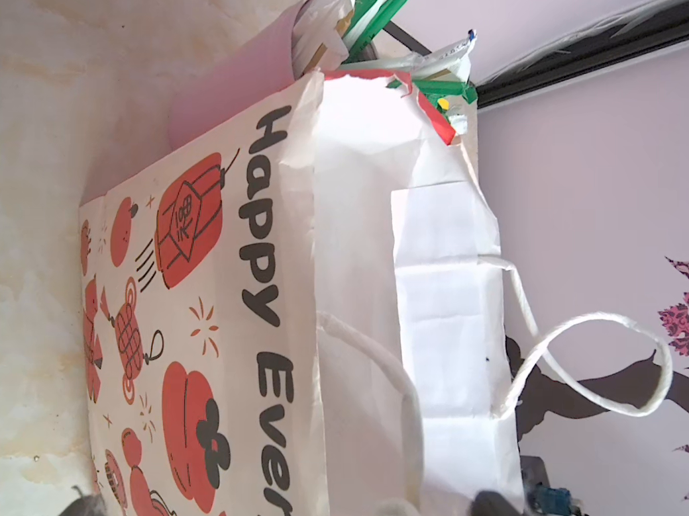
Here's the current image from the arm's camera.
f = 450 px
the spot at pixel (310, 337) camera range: 12.8 centimeters
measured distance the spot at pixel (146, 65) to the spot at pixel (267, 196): 29.7 centimeters
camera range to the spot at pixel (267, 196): 14.2 centimeters
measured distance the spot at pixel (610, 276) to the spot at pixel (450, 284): 62.5 centimeters
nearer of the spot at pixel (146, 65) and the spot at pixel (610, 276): the spot at pixel (146, 65)
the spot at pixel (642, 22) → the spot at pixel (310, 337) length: 84.5 centimeters
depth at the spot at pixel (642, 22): 74.8 centimeters
